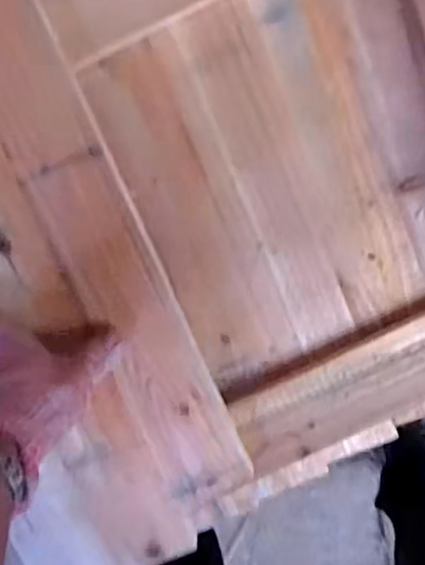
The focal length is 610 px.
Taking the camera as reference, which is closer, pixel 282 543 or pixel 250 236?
pixel 250 236

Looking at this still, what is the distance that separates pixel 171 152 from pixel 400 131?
19.9cm

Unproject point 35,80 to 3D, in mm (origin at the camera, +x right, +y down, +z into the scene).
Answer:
(-140, -163, 486)

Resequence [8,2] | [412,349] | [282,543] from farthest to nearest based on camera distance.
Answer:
[282,543]
[412,349]
[8,2]

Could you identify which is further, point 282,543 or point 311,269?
point 282,543

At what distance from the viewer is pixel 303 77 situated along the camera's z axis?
0.497 metres

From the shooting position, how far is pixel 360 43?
49.0 cm

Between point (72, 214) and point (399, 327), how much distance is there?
299mm

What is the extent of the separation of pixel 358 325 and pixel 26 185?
0.306 metres

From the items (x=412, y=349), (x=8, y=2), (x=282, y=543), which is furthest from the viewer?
(x=282, y=543)

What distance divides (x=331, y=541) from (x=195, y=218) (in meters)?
0.752

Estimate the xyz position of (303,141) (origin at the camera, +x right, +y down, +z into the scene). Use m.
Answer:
(0.079, -0.122, 0.512)

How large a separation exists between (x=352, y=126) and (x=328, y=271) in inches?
5.12

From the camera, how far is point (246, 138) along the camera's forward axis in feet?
1.694

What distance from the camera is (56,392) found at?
0.472 m

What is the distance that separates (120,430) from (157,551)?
0.118 m

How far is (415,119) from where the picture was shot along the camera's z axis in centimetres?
50.2

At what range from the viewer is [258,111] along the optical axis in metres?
0.508

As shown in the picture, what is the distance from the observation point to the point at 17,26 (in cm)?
47.7

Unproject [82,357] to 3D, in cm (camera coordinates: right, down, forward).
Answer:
(-10.3, 5.8, 50.0)

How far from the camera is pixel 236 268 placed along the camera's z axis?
0.547m

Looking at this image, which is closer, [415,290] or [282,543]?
[415,290]

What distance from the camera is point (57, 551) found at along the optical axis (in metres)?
0.587
